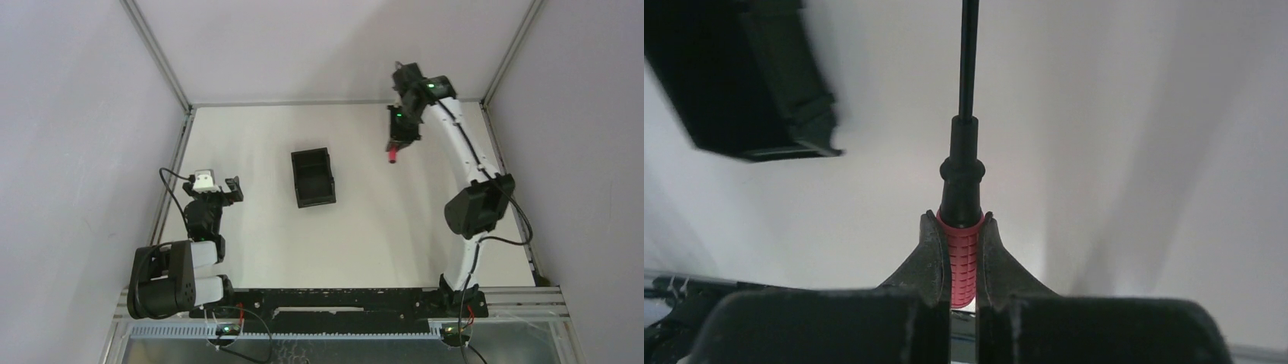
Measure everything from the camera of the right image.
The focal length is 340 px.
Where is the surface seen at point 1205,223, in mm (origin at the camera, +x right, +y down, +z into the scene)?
(266, 46, 365)

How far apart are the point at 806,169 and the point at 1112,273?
40.1cm

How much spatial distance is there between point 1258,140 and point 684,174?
2.181ft

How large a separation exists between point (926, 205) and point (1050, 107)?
0.185 m

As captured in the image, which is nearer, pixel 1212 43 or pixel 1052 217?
pixel 1212 43

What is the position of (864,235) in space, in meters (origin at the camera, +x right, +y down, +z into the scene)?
(-0.136, 0.072, 0.451)

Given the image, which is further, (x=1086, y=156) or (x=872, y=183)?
(x=872, y=183)

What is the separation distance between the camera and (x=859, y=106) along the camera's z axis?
1.167 ft

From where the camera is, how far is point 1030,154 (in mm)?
353

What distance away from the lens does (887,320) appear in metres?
0.033

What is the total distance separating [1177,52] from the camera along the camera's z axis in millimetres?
284

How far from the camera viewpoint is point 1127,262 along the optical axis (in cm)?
40.9

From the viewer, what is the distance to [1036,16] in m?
0.287

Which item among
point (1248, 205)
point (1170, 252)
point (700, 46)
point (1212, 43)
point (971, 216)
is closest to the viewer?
point (971, 216)

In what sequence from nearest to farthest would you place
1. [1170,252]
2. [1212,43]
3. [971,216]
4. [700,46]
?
1. [971,216]
2. [1212,43]
3. [700,46]
4. [1170,252]

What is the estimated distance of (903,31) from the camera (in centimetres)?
30.9

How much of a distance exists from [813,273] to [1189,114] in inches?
20.60

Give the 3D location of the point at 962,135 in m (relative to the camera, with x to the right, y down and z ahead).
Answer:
(-0.001, -0.016, 0.113)

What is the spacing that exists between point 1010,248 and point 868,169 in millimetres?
201

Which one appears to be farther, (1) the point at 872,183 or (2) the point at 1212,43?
(1) the point at 872,183

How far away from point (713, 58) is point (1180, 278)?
575mm

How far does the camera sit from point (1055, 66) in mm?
305

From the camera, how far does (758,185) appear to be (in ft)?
1.423
